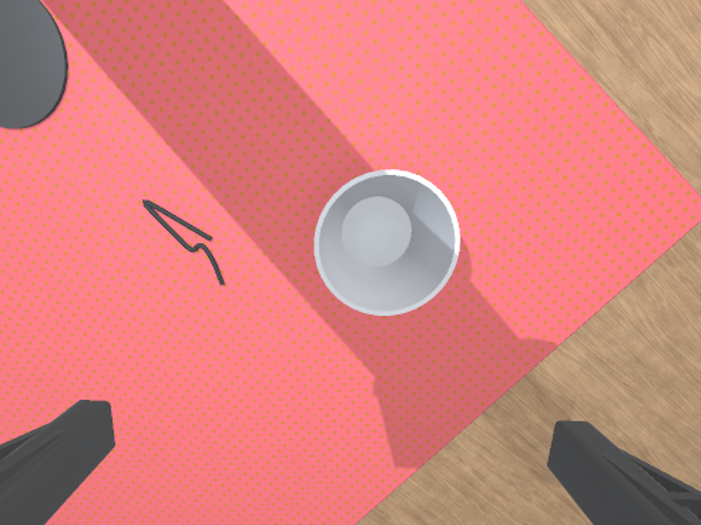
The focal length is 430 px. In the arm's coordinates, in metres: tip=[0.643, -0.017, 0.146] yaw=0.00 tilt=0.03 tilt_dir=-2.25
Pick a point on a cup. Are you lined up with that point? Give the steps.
Cup: at (386, 242)
Going straight down, the gripper lands at: (340, 272)
Offset right in the image: about 0.037 m
Offset up in the image: about 0.016 m
Image right, in the arm's axes = (cos(yaw), sin(yaw)) = (cos(0.00), sin(0.00)) = (1.000, 0.000)
Image up, in the arm's axes = (-sin(yaw), cos(yaw)) = (0.000, 1.000)
Move = offset right * image right + offset up * image up = 0.037 * (1.000, 0.000) + 0.016 * (0.000, 1.000) = (0.037, 0.016) m
New position = tip + move = (0.643, -0.017) + (0.037, 0.016) = (0.680, -0.001) m
Length of the move = sqrt(0.037^2 + 0.016^2) = 0.040 m
Lined up (within 0.02 m)? 0.040 >= 0.02, so no
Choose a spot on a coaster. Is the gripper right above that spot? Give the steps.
Coaster: at (0, 51)
Going straight down, the gripper lands at: (340, 272)
Offset right in the image: about -0.263 m
Offset up in the image: about 0.148 m
Image right, in the arm's axes = (cos(yaw), sin(yaw)) = (cos(0.00), sin(0.00)) = (1.000, 0.000)
Image up, in the arm's axes = (-sin(yaw), cos(yaw)) = (0.000, 1.000)
Move = offset right * image right + offset up * image up = -0.263 * (1.000, 0.000) + 0.148 * (0.000, 1.000) = (-0.263, 0.148) m
New position = tip + move = (0.643, -0.017) + (-0.263, 0.148) = (0.380, 0.131) m
Length of the move = sqrt((-0.263)^2 + 0.148^2) = 0.302 m
Lined up (within 0.02 m)? 0.302 >= 0.02, so no
